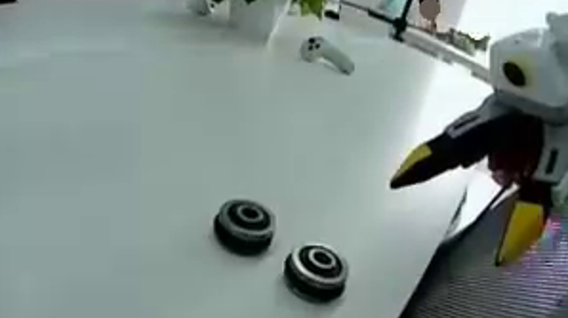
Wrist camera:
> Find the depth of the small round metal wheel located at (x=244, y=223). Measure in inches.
11.0 in
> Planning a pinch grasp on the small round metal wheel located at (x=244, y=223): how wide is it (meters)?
0.042 m
